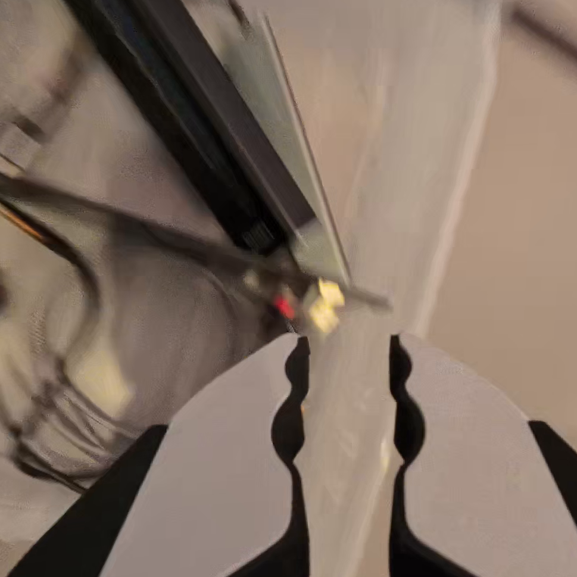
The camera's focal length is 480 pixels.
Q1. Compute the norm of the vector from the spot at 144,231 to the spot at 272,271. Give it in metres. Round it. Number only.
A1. 0.07

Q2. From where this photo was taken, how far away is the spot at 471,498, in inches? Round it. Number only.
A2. 3

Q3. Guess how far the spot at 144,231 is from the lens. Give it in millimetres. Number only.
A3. 285

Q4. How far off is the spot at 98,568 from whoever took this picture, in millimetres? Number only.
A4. 67

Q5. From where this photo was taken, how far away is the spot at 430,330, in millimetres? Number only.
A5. 310

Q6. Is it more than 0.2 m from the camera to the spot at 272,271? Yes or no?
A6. yes

